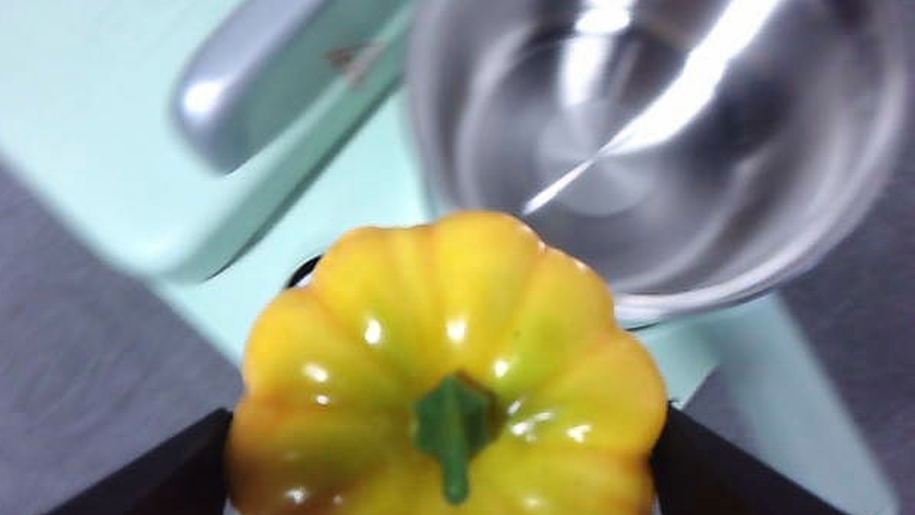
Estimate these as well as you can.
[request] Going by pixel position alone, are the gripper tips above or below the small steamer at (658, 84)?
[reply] below
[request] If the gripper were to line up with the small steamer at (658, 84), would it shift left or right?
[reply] right
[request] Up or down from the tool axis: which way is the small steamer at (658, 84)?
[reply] up
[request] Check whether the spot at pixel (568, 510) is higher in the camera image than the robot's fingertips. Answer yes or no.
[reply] no
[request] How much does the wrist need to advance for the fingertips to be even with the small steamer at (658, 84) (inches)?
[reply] 7.4 in
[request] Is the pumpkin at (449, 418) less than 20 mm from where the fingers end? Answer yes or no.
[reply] no
